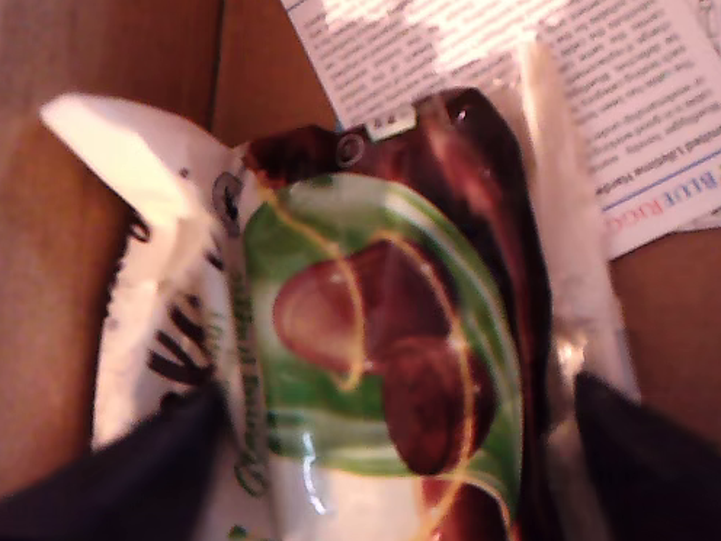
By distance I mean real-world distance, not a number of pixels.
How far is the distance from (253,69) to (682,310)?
4.29 inches

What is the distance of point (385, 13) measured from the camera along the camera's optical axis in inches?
5.81

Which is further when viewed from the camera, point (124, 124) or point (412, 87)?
point (412, 87)

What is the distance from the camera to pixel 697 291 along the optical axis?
12.9 cm

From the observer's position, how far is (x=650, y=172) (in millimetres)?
131

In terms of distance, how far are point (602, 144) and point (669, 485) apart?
0.225 ft

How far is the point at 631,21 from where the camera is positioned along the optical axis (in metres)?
0.132

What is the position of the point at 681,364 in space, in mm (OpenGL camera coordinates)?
(63, -18, -129)

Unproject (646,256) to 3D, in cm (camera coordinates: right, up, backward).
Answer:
(5.7, 0.3, -13.1)

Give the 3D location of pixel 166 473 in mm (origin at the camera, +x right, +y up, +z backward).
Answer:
(-31, -32, -106)

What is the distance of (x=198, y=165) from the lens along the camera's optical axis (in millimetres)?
124

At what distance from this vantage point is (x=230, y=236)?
0.124m

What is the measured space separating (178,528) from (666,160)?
0.113 metres

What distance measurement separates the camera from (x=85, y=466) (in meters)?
0.097

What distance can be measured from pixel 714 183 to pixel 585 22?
4.2 cm

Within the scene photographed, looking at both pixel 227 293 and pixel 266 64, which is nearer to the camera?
pixel 227 293

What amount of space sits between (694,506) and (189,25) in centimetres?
13.7

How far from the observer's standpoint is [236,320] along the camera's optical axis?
122mm

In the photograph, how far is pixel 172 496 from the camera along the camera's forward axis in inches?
4.29

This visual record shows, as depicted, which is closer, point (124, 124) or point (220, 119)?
point (124, 124)

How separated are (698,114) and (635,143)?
0.041ft
